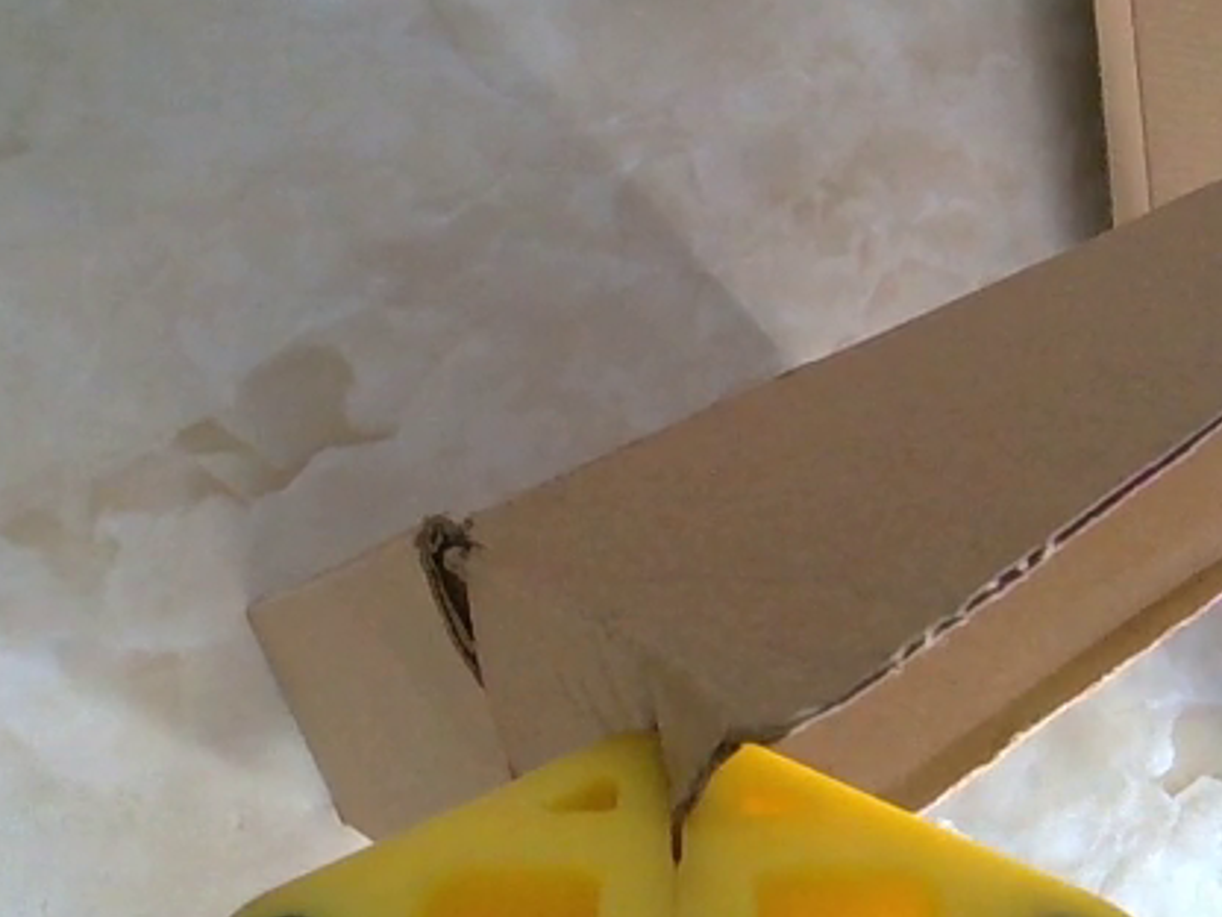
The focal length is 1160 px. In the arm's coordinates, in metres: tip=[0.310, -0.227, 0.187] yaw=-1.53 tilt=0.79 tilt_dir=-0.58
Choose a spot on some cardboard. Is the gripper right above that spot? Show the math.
Cardboard: at (879, 559)
Where the gripper would land: (487, 736)
Error right in the picture ≈ 0.012 m
Error up in the picture ≈ 0.020 m
Picture right, in the arm's axes = (cos(yaw), sin(yaw)) = (cos(-1.53), sin(-1.53)) = (0.041, -0.999)
Picture up, in the arm's axes = (-sin(yaw), cos(yaw)) = (0.999, 0.041)
Move = error right * picture right + error up * picture up = 0.012 * (0.041, -0.999) + 0.020 * (0.999, 0.041) = (0.020, -0.011) m
Target = tip + move = (0.310, -0.227) + (0.020, -0.011) = (0.330, -0.238) m
Length of the move = sqrt(0.020^2 + (-0.011)^2) = 0.023 m
Lined up (within 0.02 m)? 0.023 >= 0.02, so no
